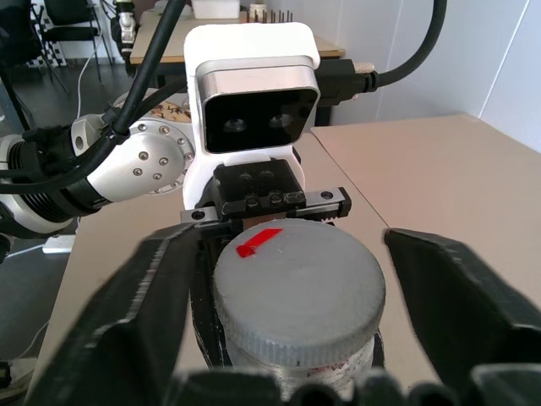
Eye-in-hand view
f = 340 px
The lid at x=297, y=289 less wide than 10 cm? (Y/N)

Y

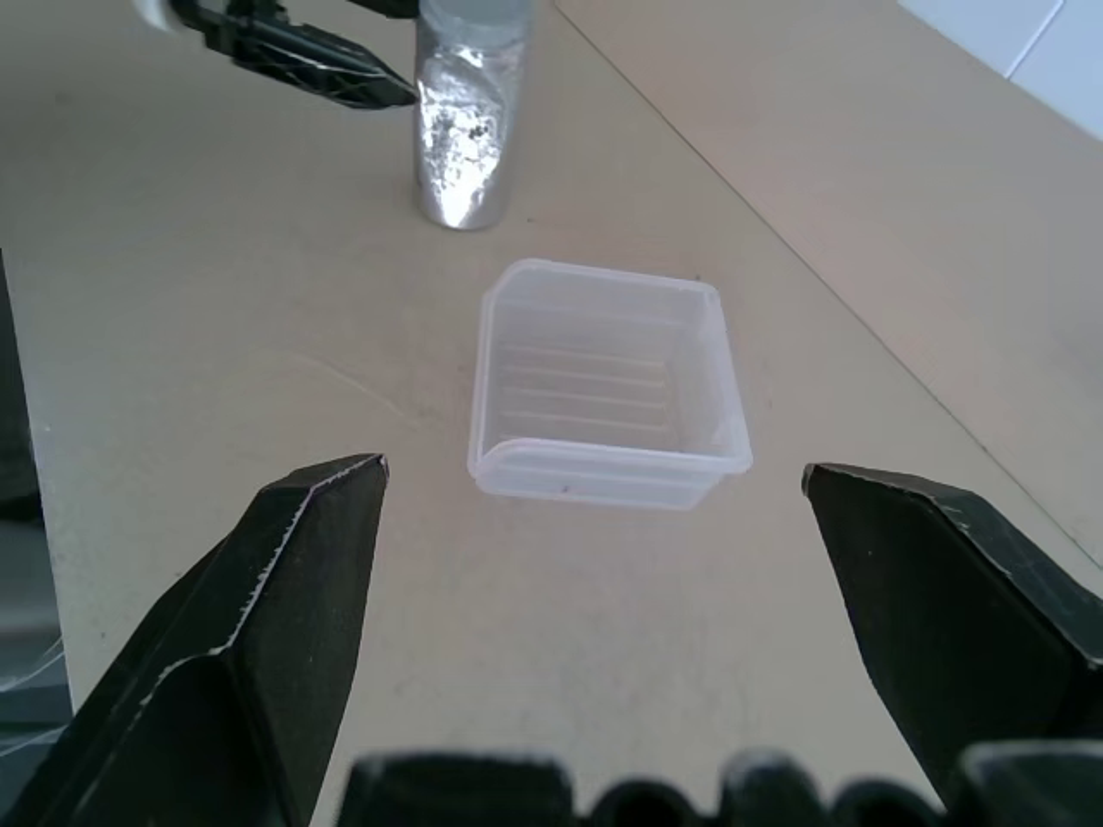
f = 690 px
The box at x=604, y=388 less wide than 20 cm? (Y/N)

Y

